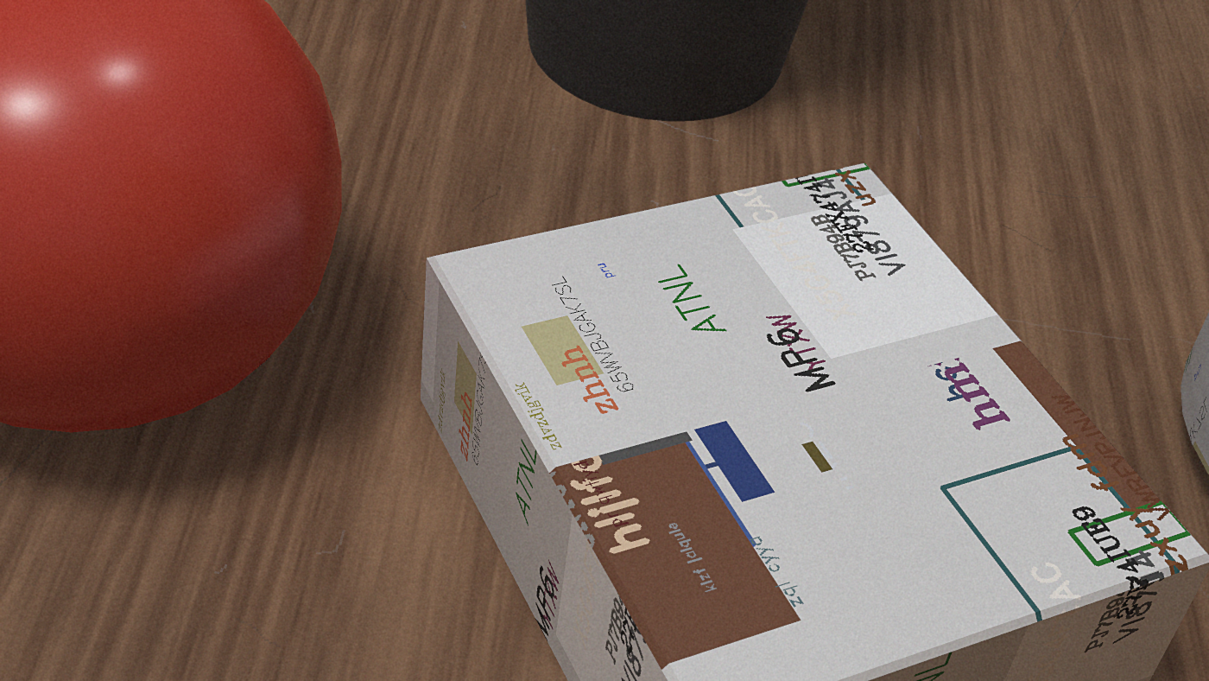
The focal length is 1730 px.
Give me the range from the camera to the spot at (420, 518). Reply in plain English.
The z-distance from the camera to the spot at (420, 518) is 23.9 cm.

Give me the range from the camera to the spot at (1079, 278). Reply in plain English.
The z-distance from the camera to the spot at (1079, 278) is 29.2 cm.

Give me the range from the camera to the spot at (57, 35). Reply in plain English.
The z-distance from the camera to the spot at (57, 35) is 20.6 cm.

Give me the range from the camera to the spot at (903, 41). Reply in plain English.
The z-distance from the camera to the spot at (903, 41) is 34.0 cm.

